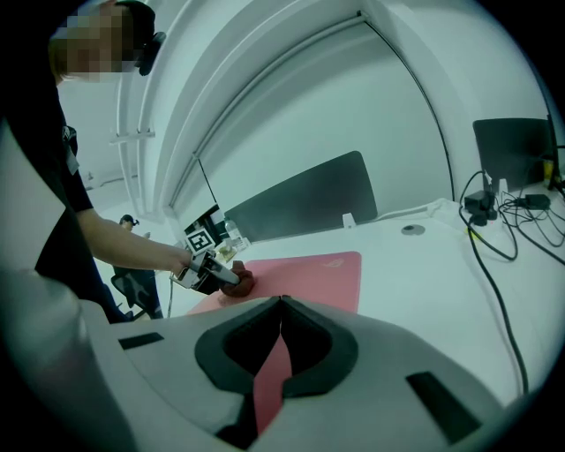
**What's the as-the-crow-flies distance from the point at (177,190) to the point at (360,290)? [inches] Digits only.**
99

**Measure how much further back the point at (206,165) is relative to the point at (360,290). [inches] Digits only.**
39

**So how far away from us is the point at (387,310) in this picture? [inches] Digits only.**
6

